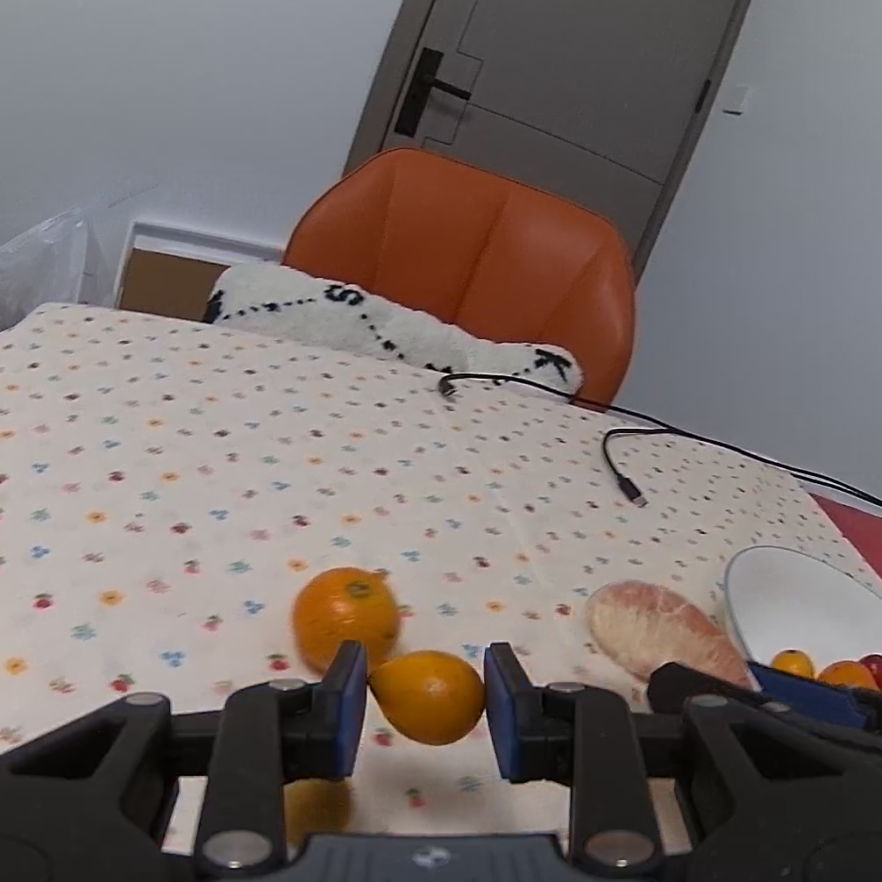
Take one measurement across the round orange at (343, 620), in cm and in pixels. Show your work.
Real size: about 3.6 cm
Edges: (292, 620), (399, 620)
Size in the image = 399 - 292 = 107 px
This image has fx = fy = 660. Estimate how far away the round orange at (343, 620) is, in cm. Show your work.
Depth = focal length * real size / size in the image = 660 * 3.6 / 107 = 22.2 cm
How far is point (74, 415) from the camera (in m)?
0.303
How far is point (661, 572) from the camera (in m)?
0.365
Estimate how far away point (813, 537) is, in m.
0.511
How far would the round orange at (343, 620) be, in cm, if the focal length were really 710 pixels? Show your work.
Depth = focal length * real size / size in the image = 710 * 3.6 / 107 = 23.9 cm
